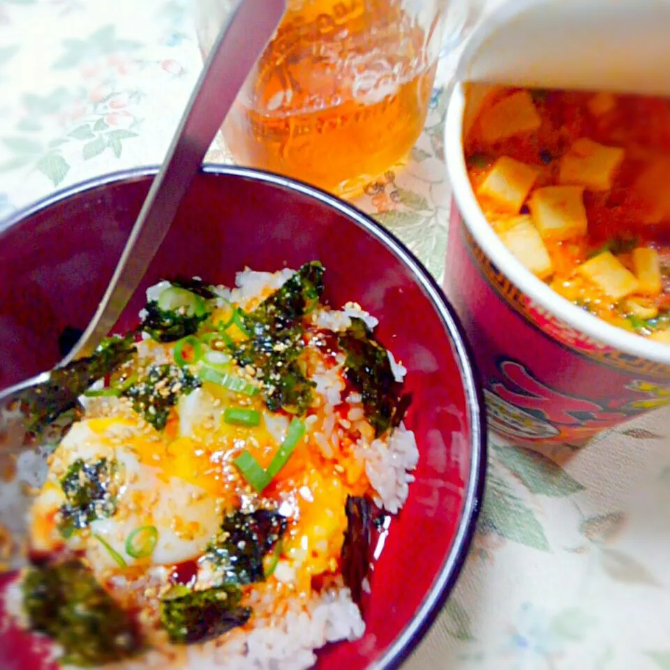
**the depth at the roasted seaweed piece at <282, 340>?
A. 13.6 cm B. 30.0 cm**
B. 30.0 cm

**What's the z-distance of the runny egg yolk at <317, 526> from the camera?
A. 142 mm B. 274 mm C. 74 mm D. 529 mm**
B. 274 mm

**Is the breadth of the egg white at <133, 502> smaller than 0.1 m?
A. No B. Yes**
B. Yes

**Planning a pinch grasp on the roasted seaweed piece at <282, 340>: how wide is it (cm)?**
2.1 cm.

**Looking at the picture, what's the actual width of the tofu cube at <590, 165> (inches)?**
0.6 in.

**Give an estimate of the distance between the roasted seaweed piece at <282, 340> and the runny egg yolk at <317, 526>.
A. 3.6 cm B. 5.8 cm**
B. 5.8 cm

